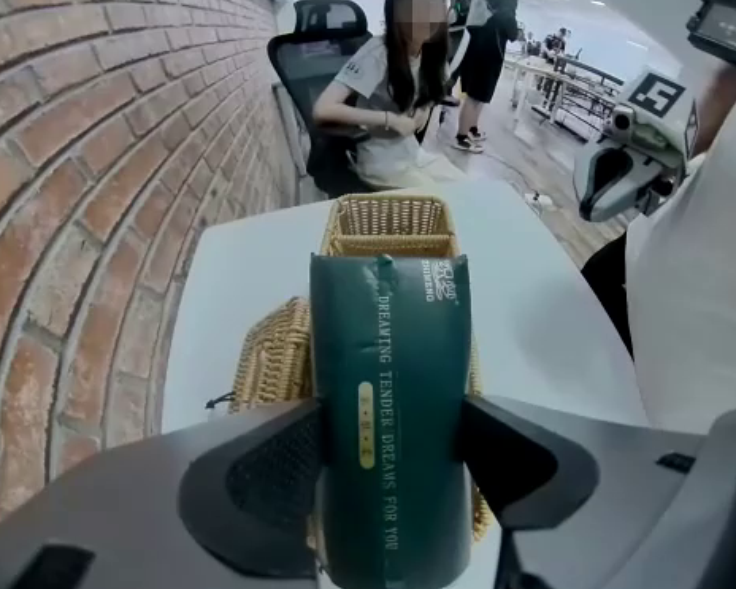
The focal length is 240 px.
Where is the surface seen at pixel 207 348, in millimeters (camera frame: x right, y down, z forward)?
(-204, 69, 277)

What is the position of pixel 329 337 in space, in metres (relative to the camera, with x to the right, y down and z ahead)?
(-0.016, 0.018, 0.098)

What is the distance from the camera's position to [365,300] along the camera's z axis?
0.10 metres

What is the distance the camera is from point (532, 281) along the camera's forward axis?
11.10 inches

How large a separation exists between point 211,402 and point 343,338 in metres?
0.24

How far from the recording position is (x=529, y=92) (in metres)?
2.65

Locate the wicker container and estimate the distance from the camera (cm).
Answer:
[387, 208], 26.6 cm

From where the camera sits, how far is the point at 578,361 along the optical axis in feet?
0.71

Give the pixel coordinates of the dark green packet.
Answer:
(391, 354)

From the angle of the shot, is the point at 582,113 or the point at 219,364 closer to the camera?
the point at 219,364

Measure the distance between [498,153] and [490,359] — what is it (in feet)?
8.24

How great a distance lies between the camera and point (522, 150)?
6.463 ft

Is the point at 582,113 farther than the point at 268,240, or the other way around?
the point at 582,113

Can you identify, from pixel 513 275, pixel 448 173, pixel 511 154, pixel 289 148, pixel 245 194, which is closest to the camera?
pixel 513 275

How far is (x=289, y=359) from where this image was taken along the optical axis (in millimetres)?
165

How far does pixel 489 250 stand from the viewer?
0.32m

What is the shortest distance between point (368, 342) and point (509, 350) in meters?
0.22

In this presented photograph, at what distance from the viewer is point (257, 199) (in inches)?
31.39

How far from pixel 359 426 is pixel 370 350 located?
0.095ft
